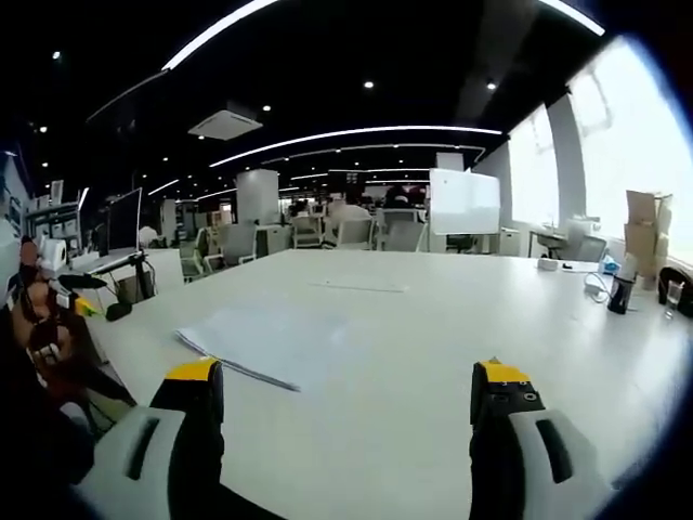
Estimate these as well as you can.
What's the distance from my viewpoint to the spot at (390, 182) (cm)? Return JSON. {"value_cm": 522.6}
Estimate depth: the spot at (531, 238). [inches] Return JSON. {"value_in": 86.1}
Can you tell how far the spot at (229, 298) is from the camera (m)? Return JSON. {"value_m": 0.577}
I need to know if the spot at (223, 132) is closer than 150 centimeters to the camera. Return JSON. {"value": false}
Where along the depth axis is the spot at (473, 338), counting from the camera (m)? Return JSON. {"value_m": 0.349}
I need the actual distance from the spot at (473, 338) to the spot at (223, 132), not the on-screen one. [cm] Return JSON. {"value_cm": 404.4}
